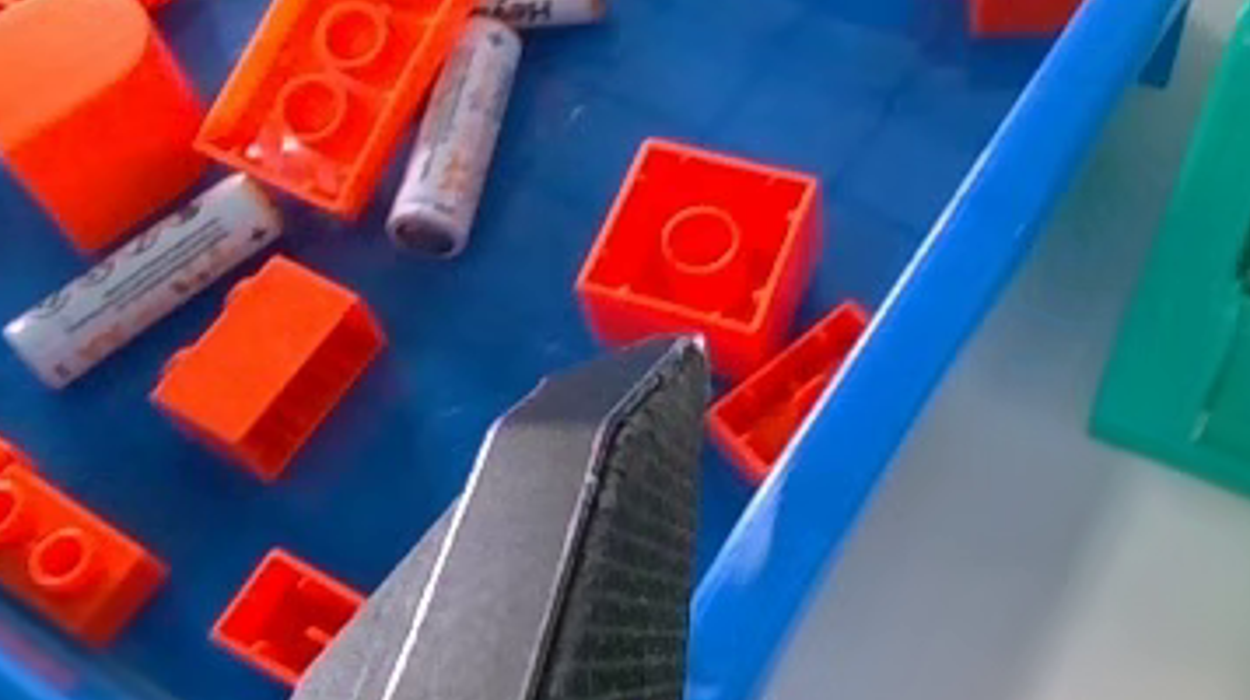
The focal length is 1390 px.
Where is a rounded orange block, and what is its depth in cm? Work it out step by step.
Pixel: (68, 85)
Edge pixels: (6, 162), (165, 49)
Size in the image = sqrt((165 - 6)^2 + (162 - 49)^2) = 195 px
Physical size: about 3.1 cm
Distance from the camera = focal length * physical size / size in the image = 1390 * 3.1 / 195 = 22.1 cm
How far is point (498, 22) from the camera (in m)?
0.251
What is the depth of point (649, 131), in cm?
24.9
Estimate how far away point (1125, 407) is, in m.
0.196
